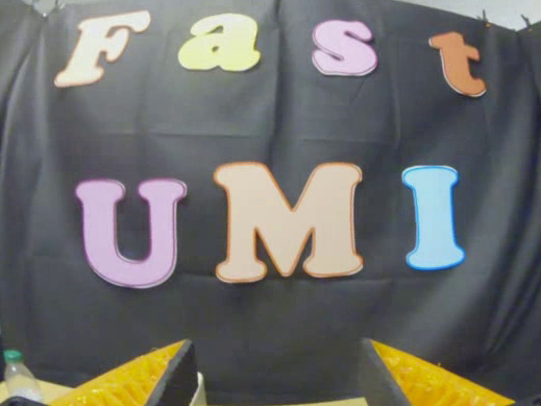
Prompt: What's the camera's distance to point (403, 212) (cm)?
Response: Approximately 79.7 cm

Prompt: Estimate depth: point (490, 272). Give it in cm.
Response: Approximately 73.3 cm

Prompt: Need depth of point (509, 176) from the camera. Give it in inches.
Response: Approximately 30.4 in

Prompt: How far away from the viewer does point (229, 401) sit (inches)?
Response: Approximately 27.5 in

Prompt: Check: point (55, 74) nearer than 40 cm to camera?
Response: No

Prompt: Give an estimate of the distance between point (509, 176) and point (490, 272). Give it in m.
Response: Approximately 0.308 m

